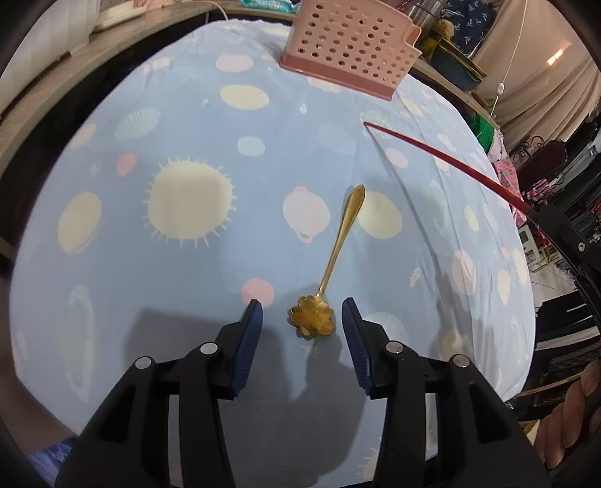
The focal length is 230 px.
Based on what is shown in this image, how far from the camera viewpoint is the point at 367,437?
0.109 metres

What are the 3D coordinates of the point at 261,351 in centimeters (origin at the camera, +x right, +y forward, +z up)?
(-2.2, 11.9, -6.1)

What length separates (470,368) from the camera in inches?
2.19

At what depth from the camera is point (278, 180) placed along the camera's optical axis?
0.551 ft

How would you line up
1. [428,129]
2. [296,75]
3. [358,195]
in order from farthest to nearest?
[428,129] → [296,75] → [358,195]

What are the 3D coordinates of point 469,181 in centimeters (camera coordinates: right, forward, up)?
(25.3, 27.2, 9.3)

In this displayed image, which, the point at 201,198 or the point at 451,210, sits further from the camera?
the point at 451,210

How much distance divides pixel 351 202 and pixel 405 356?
131 millimetres

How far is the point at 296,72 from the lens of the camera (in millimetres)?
247

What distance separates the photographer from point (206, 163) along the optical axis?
0.156m

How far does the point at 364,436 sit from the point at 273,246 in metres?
0.144

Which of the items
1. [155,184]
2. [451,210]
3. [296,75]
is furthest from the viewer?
[296,75]

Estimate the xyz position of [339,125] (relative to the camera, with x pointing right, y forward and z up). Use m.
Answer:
(0.041, 0.220, 0.125)

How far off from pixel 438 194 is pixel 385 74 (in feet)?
0.651

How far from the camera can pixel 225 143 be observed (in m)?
0.168

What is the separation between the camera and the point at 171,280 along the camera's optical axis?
0.390ft

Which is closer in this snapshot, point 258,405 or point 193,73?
point 258,405

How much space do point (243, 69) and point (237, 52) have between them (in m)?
0.067

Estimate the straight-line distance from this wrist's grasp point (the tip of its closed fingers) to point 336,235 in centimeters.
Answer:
5.8

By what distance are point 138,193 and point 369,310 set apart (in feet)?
0.592

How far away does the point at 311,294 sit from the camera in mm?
141

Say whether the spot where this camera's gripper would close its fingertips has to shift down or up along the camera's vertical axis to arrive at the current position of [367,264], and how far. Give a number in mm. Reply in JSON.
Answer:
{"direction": "up", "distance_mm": 19}

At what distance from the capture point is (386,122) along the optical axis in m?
0.255

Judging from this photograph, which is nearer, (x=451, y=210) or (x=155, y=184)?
(x=155, y=184)

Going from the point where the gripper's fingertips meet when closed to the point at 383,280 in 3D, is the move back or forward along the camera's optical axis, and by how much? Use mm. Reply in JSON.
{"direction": "forward", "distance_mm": 29}

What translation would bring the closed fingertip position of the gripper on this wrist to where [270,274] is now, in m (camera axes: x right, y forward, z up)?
(-0.018, 0.008, 0.016)

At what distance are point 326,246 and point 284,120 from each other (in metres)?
0.132
